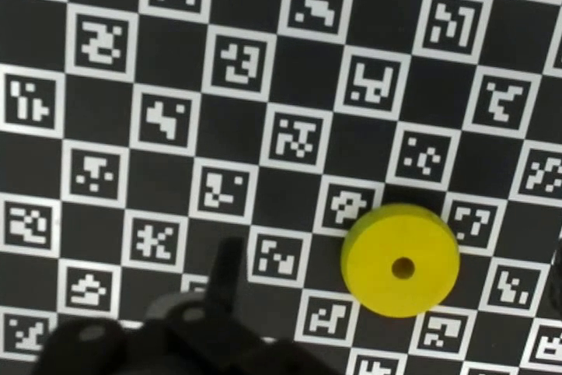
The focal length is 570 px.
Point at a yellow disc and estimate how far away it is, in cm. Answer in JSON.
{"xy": [401, 246], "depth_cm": 17.4}
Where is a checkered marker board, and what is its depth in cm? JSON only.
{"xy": [124, 78], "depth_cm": 16.7}
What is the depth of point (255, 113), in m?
0.171
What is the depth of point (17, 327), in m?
0.190
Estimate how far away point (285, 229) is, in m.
0.182
